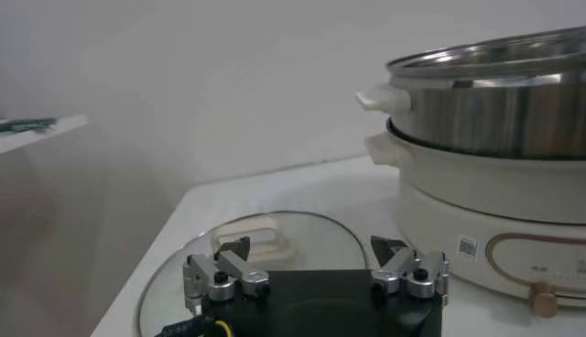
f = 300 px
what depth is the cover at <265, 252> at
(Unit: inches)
about 14.2 inches
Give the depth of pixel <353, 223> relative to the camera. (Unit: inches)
about 17.7 inches
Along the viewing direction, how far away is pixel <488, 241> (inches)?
about 10.7 inches
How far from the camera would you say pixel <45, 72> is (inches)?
about 23.3 inches
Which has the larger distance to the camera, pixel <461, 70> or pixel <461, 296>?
pixel <461, 296>
